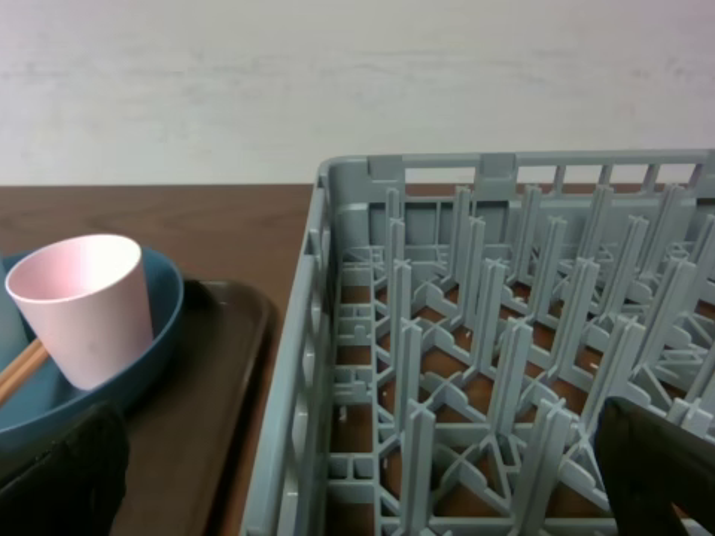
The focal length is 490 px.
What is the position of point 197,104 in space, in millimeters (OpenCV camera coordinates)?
(-188, -192, 564)

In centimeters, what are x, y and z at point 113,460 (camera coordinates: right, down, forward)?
(-4.6, 3.6, 9.0)

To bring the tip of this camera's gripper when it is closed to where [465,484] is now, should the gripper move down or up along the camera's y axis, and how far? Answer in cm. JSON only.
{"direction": "down", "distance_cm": 7.7}

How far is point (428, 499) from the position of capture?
220 millimetres

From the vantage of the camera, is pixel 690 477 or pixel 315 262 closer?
pixel 690 477

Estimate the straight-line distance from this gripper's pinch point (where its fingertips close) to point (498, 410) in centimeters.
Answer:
19.0

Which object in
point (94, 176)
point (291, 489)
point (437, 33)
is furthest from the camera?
point (94, 176)

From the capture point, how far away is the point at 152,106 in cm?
56.8

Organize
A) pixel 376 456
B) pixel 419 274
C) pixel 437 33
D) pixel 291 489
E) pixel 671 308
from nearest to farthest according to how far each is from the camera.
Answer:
pixel 291 489 < pixel 376 456 < pixel 671 308 < pixel 419 274 < pixel 437 33

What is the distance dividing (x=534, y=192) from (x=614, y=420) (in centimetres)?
34.1

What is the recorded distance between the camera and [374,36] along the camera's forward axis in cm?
51.4

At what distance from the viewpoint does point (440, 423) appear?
27.4 cm

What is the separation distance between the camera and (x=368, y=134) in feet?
1.873

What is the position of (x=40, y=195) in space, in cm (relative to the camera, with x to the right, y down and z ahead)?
(-40.2, -9.2, 60.2)

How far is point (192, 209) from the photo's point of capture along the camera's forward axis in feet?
1.830

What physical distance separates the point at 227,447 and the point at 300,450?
10.6 centimetres

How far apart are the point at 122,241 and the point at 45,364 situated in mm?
113

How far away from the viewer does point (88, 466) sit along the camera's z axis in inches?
3.22

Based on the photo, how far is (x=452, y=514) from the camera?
0.786ft

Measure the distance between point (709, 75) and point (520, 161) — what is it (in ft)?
0.970

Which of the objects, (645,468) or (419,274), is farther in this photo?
(419,274)

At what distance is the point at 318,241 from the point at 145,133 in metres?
0.404

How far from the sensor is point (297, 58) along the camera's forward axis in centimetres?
53.0

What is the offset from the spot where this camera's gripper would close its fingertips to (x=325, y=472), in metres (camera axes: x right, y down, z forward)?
(-0.015, 0.071, 0.153)

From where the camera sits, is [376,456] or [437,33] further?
[437,33]

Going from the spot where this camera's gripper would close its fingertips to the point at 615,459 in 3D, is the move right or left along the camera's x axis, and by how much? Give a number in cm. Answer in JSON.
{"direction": "right", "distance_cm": 4.9}

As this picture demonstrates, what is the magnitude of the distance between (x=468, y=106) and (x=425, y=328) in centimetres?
31.3
